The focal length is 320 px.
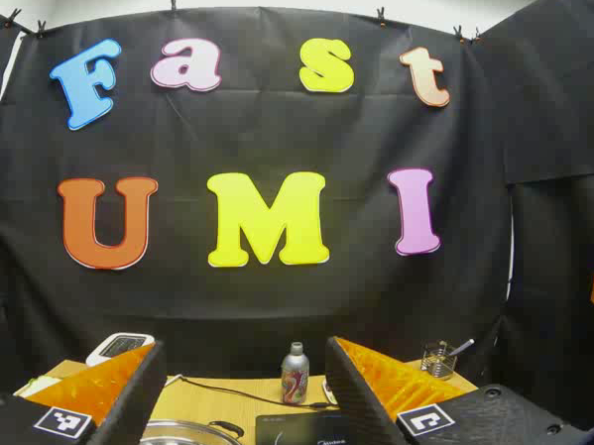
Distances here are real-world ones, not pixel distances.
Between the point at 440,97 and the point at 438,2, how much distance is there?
0.773m

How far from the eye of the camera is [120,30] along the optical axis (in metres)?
0.835

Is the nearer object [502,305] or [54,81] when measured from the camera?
[54,81]

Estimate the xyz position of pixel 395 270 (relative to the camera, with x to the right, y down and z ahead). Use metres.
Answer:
(0.311, 0.169, 0.955)

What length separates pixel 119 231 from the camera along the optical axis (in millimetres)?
822

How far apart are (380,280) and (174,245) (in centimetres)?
63.2

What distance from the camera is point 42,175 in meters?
0.759

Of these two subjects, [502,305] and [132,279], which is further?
[502,305]

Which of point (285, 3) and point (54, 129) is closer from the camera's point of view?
point (54, 129)

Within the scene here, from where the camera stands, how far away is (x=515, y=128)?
968mm

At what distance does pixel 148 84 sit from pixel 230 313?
0.861 metres

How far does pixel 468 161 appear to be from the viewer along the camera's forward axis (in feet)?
3.340

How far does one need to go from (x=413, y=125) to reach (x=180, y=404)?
116.4cm

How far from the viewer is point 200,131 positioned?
2.919ft

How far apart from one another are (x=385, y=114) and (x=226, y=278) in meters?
0.774

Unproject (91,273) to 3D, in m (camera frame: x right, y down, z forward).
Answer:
(-0.598, 0.179, 0.785)

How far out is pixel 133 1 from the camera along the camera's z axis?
0.899m

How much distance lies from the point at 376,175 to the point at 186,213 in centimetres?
59.2

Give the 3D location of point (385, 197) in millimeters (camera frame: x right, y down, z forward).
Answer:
(279, -85, 968)

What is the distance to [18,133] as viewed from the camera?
2.393 feet

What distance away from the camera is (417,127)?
3.312 feet
